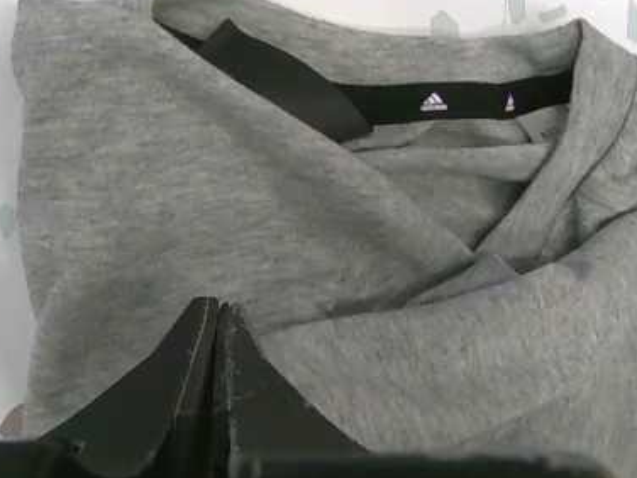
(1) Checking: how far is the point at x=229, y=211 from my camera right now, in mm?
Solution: Its depth is about 174 mm.
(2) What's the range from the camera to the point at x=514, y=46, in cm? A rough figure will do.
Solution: Roughly 21 cm from the viewpoint.
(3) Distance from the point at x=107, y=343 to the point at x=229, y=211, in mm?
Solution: Around 46 mm, point to point.
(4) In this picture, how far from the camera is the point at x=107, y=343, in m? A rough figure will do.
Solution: Around 0.17 m.
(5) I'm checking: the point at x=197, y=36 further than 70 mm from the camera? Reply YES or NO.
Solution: YES
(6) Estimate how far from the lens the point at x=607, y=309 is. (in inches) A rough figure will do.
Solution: Close to 9 in.
